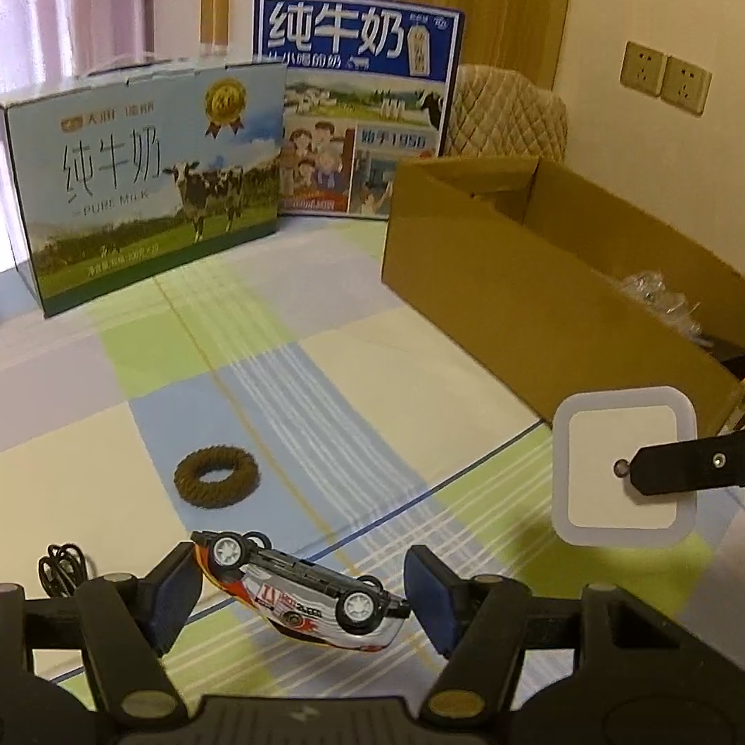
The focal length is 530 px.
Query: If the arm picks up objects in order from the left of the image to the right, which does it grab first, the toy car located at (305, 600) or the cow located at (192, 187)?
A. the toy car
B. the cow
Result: B
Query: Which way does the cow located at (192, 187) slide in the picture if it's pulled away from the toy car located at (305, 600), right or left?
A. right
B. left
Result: B
